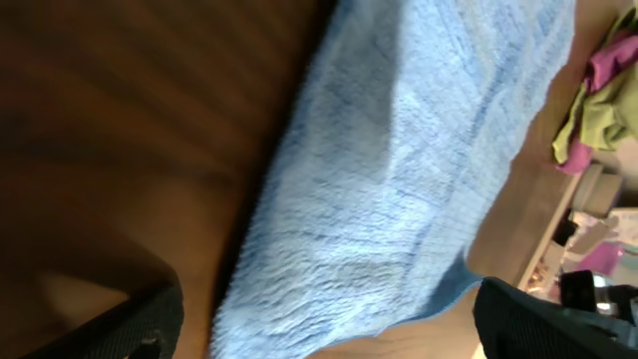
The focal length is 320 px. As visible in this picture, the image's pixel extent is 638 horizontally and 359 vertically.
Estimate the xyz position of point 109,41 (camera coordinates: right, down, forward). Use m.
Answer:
(-0.042, -0.028, 0.064)

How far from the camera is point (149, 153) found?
0.077 metres

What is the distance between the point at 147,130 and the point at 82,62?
18mm

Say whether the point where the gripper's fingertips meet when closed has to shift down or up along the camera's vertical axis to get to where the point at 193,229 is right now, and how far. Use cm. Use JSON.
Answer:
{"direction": "up", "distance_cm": 1.9}

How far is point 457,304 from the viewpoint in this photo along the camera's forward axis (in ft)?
1.350

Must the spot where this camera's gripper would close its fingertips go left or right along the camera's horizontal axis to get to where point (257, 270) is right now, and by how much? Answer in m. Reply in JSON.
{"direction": "left", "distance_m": 0.021}

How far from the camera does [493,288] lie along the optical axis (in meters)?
0.081

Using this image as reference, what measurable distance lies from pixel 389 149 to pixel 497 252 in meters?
0.433

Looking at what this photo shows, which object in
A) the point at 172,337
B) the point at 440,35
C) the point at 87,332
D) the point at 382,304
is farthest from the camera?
the point at 382,304

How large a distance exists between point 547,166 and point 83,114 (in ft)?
2.012

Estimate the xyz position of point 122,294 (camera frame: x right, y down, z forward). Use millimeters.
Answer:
(-54, 31, 86)

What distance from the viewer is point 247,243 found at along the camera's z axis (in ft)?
0.349

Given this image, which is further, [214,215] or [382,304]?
[382,304]

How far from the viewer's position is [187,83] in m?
0.078

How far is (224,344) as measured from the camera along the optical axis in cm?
11.4

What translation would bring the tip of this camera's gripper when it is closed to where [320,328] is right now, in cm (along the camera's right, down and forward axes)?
(0.1, 3.7, 5.8)

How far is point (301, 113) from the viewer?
4.09 inches

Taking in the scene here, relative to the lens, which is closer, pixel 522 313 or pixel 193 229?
pixel 522 313

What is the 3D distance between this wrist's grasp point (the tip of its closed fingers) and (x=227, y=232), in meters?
0.035

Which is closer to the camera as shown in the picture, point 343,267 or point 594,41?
point 343,267

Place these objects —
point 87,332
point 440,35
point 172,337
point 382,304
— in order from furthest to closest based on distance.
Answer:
point 382,304, point 440,35, point 172,337, point 87,332

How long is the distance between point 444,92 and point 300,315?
0.128 meters

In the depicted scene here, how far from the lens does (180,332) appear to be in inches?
4.16

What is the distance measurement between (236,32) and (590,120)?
22.47 inches

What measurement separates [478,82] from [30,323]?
21.4 cm

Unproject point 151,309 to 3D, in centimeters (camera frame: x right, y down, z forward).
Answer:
(-4.4, 3.3, 8.2)

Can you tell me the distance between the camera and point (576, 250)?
1.128 meters
